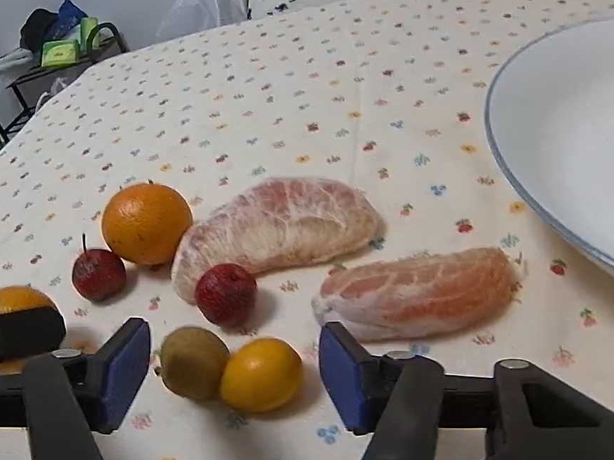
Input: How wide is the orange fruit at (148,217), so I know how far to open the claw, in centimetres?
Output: 3.8 cm
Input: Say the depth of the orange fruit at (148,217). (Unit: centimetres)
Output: 23.1 cm
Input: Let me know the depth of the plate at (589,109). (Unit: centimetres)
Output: 21.2 cm
